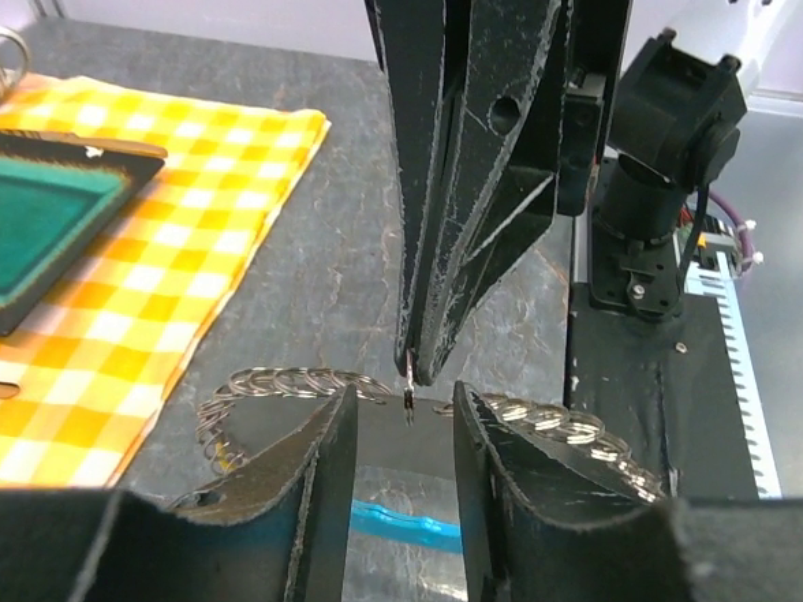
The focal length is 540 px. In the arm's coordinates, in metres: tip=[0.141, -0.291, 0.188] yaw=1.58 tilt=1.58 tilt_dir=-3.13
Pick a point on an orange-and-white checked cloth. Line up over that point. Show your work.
Orange-and-white checked cloth: at (97, 358)
Where the gripper would land: (405, 579)
Offset right in the picture ≈ -0.208 m
Offset up in the picture ≈ 0.135 m
Picture right, in the arm's axes = (cos(yaw), sin(yaw)) = (cos(1.58), sin(1.58)) = (-0.009, 1.000)
Picture up, in the arm's axes = (-sin(yaw), cos(yaw)) = (-1.000, -0.009)
Move = offset right · picture right + offset up · picture up = -0.208 · (-0.009, 1.000) + 0.135 · (-1.000, -0.009) = (-0.133, -0.209) m
Target = tip + move = (0.141, -0.291) + (-0.133, -0.209) = (0.008, -0.500) m
Length of the move = √((-0.133)² + (-0.209)²) = 0.248 m
Already lined up (within 0.02 m)? 0.248 ≥ 0.02, so no
